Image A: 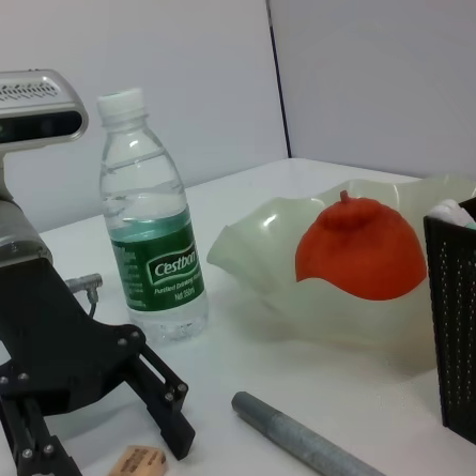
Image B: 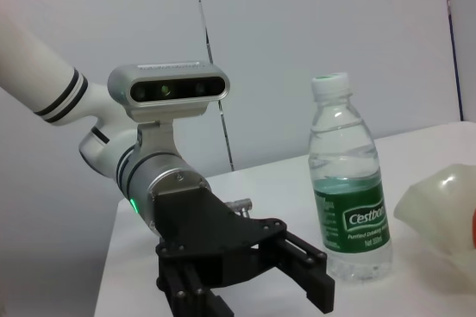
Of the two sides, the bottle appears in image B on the right.
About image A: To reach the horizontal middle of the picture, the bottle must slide right.
